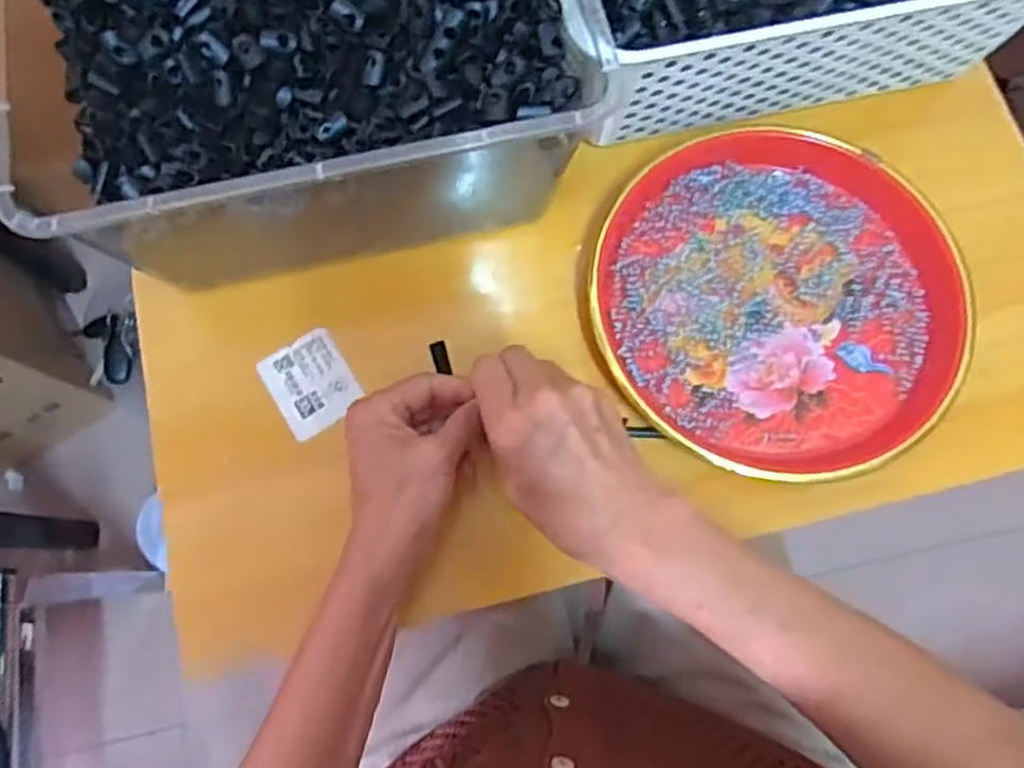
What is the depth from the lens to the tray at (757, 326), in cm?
45.4
